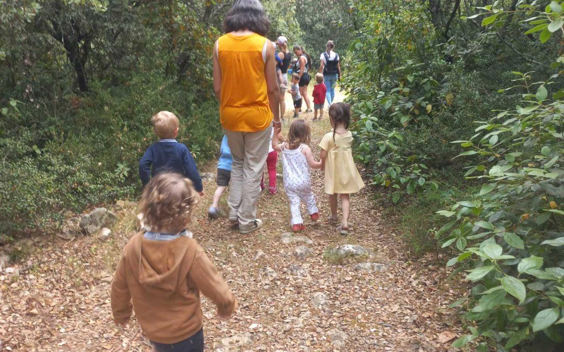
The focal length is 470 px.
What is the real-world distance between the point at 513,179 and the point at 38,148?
5.86m

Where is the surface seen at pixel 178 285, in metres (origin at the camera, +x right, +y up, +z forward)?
(-0.48, -0.51, 2.20)

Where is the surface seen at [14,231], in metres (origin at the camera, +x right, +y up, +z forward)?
(-2.54, -0.53, 4.49)

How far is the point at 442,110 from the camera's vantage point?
17.6ft

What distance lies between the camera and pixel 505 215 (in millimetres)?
2758

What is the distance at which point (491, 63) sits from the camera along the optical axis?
5484 millimetres

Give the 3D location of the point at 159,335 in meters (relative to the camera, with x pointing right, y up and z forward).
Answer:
(-0.58, -0.76, 2.25)

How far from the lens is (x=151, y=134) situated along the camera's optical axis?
6.74 m

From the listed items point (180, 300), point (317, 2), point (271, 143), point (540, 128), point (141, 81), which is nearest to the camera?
point (180, 300)

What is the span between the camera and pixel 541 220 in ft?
8.32

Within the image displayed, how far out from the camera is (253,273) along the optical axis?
4242mm

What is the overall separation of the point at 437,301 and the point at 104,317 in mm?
2558

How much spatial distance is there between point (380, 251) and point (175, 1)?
576 centimetres

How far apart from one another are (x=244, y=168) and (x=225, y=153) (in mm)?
693

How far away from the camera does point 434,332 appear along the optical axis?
127 inches

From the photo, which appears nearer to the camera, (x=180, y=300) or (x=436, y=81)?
(x=180, y=300)

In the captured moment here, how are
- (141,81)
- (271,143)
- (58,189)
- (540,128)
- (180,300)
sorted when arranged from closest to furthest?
(180,300), (540,128), (58,189), (271,143), (141,81)

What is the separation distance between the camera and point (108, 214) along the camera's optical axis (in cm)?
510

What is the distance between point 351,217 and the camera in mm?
5441

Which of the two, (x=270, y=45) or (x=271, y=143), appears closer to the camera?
(x=270, y=45)

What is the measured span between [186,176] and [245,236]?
108cm

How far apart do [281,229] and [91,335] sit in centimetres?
225

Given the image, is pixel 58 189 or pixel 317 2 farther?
pixel 317 2
